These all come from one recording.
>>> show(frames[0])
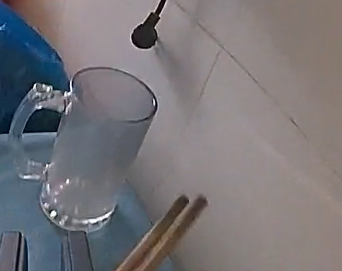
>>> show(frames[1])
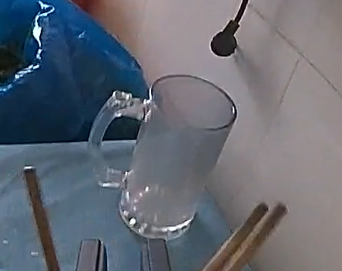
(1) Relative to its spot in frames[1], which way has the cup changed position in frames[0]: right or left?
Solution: left
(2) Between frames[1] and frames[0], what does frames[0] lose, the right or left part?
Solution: left
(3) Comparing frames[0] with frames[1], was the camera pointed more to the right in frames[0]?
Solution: yes
